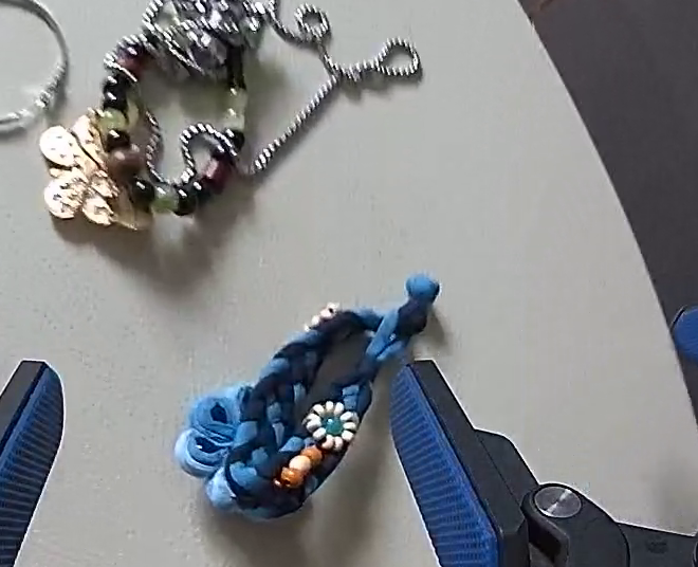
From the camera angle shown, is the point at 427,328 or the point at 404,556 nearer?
the point at 404,556

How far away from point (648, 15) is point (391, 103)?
0.469 metres

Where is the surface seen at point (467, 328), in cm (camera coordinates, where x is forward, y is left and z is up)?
(22.8, -4.2, -1.6)

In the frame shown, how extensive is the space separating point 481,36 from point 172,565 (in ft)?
0.775

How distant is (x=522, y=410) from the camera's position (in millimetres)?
231

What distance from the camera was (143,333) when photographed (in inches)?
6.90

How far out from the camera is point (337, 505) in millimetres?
191

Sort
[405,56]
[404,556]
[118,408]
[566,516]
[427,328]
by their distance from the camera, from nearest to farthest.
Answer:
1. [566,516]
2. [118,408]
3. [404,556]
4. [427,328]
5. [405,56]

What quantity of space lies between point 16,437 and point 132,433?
0.083 meters

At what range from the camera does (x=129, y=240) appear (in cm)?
17.9

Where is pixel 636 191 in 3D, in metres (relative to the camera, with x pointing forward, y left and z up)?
(0.641, -0.308, 0.087)

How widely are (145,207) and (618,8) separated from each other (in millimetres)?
585

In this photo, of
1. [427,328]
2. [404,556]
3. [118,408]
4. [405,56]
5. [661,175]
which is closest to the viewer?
[118,408]

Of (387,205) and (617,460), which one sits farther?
(617,460)

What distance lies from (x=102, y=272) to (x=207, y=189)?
0.040m

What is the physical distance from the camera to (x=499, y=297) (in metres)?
0.237

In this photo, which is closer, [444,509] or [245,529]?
[444,509]

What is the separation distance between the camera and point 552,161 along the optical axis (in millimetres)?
267

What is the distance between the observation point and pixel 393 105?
236 mm

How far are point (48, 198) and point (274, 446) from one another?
9.4 centimetres

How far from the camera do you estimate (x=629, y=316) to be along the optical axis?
267 mm

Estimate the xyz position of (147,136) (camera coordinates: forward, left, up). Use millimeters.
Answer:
(187, 61, 44)

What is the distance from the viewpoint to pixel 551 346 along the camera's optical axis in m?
0.243
